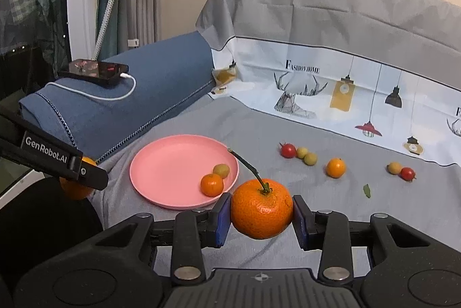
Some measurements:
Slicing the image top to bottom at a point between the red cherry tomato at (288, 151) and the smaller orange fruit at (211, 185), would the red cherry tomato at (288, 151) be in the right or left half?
right

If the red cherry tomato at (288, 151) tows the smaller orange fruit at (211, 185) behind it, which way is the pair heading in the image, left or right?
right

